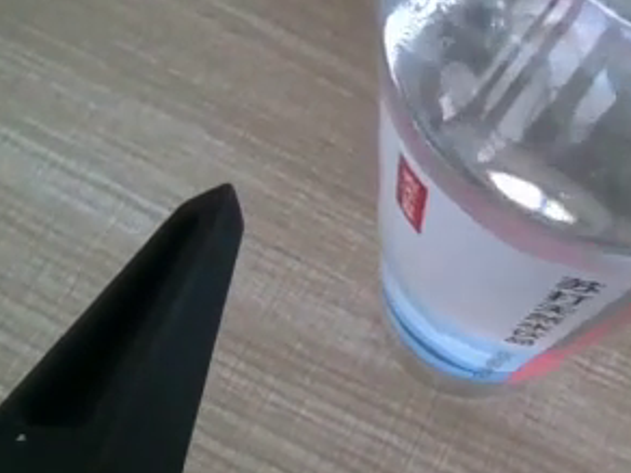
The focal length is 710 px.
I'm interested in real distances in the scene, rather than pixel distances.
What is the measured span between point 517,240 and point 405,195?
0.75 inches

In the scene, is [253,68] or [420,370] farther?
[253,68]

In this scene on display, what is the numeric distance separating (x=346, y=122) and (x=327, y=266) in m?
0.052

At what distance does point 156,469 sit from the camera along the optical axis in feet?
0.306

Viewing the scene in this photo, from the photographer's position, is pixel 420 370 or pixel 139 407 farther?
pixel 420 370

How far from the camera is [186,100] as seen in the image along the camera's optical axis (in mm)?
255

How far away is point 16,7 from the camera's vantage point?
0.885ft

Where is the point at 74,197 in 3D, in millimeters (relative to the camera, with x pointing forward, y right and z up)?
(246, -74, 12)

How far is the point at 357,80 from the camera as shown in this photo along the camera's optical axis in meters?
0.254

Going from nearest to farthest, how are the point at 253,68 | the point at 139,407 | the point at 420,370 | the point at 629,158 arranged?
the point at 629,158 → the point at 139,407 → the point at 420,370 → the point at 253,68

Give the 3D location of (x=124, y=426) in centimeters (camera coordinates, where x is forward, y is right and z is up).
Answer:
(8.5, -2.1, -2.1)

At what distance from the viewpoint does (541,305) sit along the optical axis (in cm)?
9.1

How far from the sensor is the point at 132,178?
0.247 m

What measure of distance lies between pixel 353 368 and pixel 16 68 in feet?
0.500

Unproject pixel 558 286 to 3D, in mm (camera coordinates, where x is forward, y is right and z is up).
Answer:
(82, 29, -6)

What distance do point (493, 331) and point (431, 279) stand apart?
14 millimetres

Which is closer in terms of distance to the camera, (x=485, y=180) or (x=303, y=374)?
(x=485, y=180)

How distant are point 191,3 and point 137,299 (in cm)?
19.2

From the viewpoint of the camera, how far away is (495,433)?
21.2cm

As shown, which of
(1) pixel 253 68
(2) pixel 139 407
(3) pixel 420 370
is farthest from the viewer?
(1) pixel 253 68

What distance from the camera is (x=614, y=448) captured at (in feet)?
0.680

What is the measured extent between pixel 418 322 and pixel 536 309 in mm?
49

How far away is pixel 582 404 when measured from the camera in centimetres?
21.2
